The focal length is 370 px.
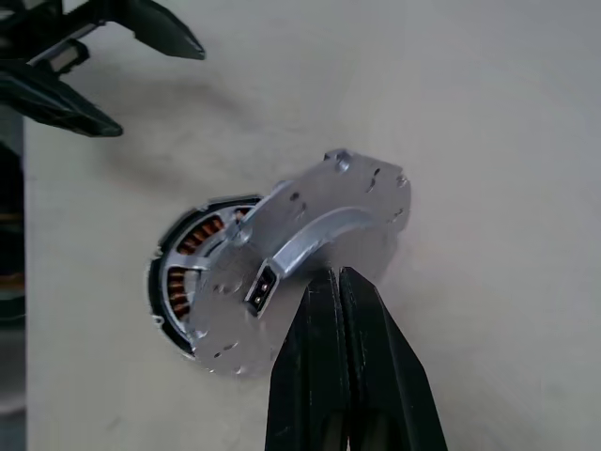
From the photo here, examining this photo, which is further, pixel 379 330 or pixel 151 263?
pixel 151 263

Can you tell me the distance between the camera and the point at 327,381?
62mm

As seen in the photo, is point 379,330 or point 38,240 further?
point 38,240

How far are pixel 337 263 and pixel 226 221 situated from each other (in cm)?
9.3

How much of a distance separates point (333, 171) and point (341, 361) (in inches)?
1.88

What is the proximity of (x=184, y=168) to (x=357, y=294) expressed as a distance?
18.8 centimetres

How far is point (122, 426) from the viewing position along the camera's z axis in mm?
158

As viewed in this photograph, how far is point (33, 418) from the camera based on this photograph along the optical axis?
15.8 cm

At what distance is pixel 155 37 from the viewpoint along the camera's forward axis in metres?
0.220

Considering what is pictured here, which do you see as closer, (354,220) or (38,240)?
(354,220)

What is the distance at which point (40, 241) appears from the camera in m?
0.205

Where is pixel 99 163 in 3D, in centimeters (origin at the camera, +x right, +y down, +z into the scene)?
(-12.8, -3.9, 24.0)

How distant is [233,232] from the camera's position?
0.092 m

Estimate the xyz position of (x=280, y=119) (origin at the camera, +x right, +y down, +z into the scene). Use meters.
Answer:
(-0.013, -0.077, 0.277)

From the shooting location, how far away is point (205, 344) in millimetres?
102

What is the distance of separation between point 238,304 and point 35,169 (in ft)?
0.679

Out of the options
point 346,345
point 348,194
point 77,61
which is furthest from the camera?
point 77,61

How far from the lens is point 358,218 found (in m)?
0.105

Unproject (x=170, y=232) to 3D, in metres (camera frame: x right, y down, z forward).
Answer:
(-0.062, 0.004, 0.184)

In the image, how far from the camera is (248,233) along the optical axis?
0.091 metres

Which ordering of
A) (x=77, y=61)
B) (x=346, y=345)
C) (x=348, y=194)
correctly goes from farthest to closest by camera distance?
(x=77, y=61) → (x=348, y=194) → (x=346, y=345)

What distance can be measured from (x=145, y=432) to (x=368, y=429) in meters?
0.135

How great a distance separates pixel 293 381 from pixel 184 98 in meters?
0.262
